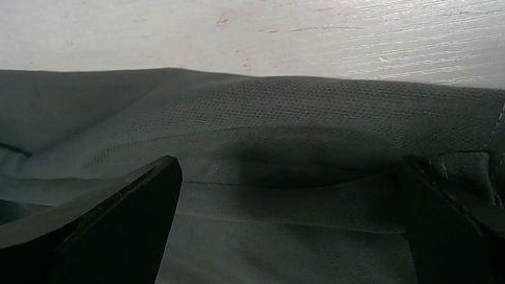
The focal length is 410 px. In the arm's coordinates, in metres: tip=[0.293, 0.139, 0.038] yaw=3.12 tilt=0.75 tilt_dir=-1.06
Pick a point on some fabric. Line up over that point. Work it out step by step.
Fabric: at (286, 271)
Spot straight below the gripper: (316, 148)
Gap right in the image ≈ -0.018 m
Gap up in the image ≈ -0.067 m
Image right, in the arm's axes = (cos(yaw), sin(yaw)) = (cos(3.12), sin(3.12)) = (-1.000, 0.022)
Image up, in the arm's axes = (-sin(yaw), cos(yaw)) = (-0.022, -1.000)
Move = gap right × image right + gap up × image up = -0.018 × (-1.000, 0.022) + (-0.067) × (-0.022, -1.000) = (0.019, 0.067) m
New position = tip + move = (0.293, 0.139) + (0.019, 0.067) = (0.312, 0.206) m
Length of the move = √(0.019² + 0.067²) = 0.070 m
Lined up already (within 0.02 m)? 0.070 ≥ 0.02, so no
